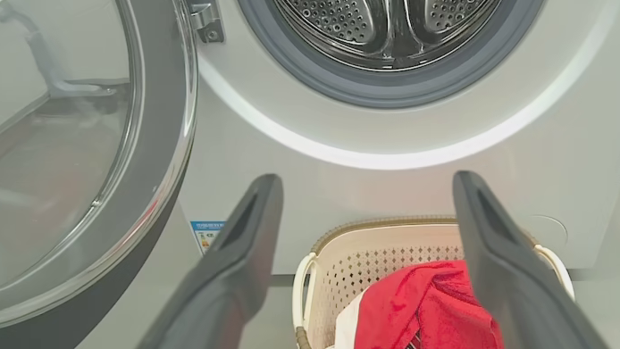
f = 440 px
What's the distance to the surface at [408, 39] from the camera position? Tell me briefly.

The surface at [408, 39] appears at a camera distance of 19 inches.

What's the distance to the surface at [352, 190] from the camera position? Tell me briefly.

The surface at [352, 190] appears at a camera distance of 23 inches.

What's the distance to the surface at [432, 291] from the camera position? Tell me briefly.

The surface at [432, 291] appears at a camera distance of 20 inches.

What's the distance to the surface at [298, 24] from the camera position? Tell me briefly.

The surface at [298, 24] appears at a camera distance of 19 inches.

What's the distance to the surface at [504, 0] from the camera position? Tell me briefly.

The surface at [504, 0] appears at a camera distance of 17 inches.

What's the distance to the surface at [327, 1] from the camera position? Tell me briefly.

The surface at [327, 1] appears at a camera distance of 20 inches.

